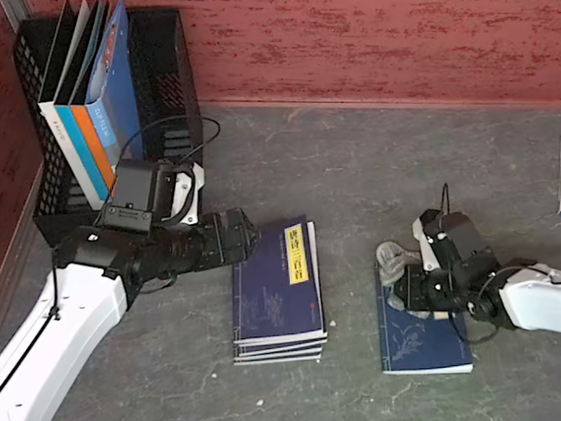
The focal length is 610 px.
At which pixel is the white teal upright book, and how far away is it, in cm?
(57, 105), 80.3 cm
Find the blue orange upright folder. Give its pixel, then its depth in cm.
(115, 98), 83.6 cm
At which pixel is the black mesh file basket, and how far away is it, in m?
(172, 105), 1.158 m
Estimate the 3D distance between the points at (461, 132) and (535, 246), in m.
0.274
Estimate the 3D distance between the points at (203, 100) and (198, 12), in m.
0.222
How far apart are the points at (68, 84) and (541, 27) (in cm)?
80.9
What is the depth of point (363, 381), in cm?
88.3
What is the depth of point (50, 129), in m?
0.837
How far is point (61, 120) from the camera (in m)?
0.822
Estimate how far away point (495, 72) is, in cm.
119.7
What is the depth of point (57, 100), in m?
0.807
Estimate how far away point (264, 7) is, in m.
1.082
